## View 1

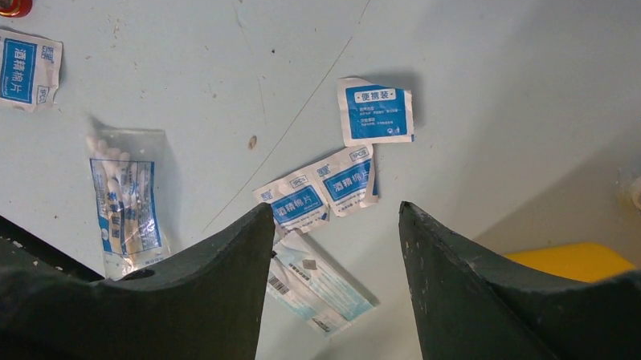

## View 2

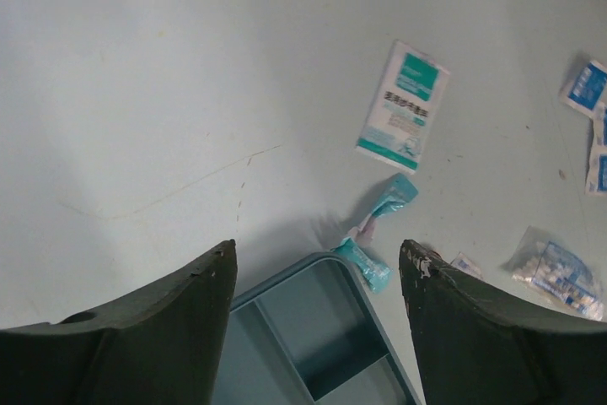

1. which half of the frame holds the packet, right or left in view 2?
right
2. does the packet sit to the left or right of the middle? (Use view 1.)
left
